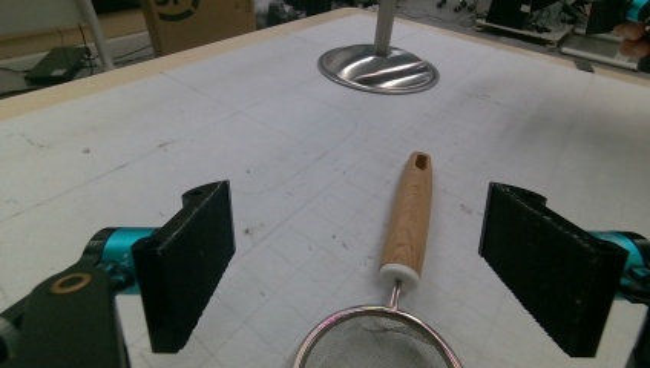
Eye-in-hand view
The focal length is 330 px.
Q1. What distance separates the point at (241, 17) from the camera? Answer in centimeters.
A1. 174.6

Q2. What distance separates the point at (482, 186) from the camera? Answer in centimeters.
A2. 25.1

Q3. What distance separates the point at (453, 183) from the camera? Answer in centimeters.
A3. 25.1

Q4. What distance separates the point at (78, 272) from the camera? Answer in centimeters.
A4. 6.2

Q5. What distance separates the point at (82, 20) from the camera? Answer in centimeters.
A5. 154.5

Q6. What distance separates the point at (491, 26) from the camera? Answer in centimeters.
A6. 272.2

